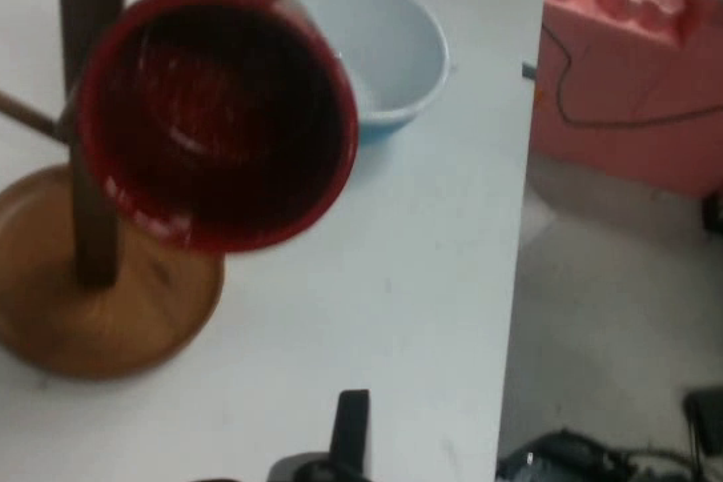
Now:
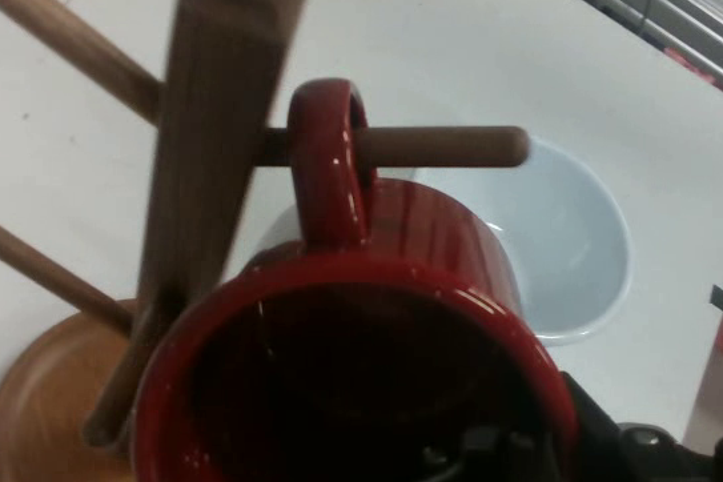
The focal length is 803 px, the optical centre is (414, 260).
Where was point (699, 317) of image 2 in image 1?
[516, 91]
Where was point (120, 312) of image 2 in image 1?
[48, 126]
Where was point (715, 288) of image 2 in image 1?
[524, 64]
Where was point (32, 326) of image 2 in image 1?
out of view
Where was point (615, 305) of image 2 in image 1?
[439, 80]
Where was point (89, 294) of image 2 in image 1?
[22, 113]
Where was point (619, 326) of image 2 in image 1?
[454, 110]
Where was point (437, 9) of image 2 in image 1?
out of view
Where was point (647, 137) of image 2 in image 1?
out of view
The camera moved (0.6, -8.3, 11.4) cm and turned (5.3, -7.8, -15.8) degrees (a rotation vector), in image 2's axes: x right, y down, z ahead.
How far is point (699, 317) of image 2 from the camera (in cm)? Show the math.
Match in image 1: (516, 91)
Lens distortion: small
Without the rotation = (516, 91) rotated by (-5.3, 7.8, 15.8) degrees = (660, 212)
Parallax in y = 212 - 317 = -105 px
Pixels from centre = 212 - 260 = -48 px
Depth = (focal length * move down - pixels from centre * move ahead) / parallax = (803 * (-8.3) - (-48) * 11.4) / (-105) = (-6664.9 - (-547.2)) / (-105) = -6117.7 / (-105) = 58.3 cm
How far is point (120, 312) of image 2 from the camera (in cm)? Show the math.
Match in image 1: (48, 126)
Lens distortion: small
Without the rotation = (48, 126) rotated by (-5.3, 7.8, 15.8) degrees = (213, 131)
Parallax in y = 131 - 312 = -181 px
Pixels from centre = 131 - 260 = -129 px
Depth = (focal length * move down - pixels from centre * move ahead) / parallax = (803 * (-8.3) - (-129) * 11.4) / (-181) = (-6664.9 - (-1470.6)) / (-181) = -5194.3 / (-181) = 28.7 cm
